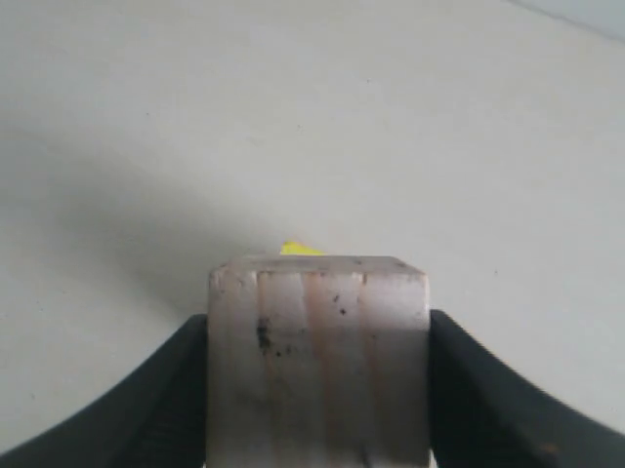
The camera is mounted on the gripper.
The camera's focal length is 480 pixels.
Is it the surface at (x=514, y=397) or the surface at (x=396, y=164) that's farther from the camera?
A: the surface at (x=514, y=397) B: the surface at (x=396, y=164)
B
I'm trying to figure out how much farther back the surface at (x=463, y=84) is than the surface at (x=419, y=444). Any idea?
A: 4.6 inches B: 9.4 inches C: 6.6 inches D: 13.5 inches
D
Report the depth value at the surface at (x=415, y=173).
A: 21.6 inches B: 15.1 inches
B
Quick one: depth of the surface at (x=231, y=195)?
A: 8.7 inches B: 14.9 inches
B
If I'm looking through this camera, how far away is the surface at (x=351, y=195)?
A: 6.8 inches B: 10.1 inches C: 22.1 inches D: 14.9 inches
D
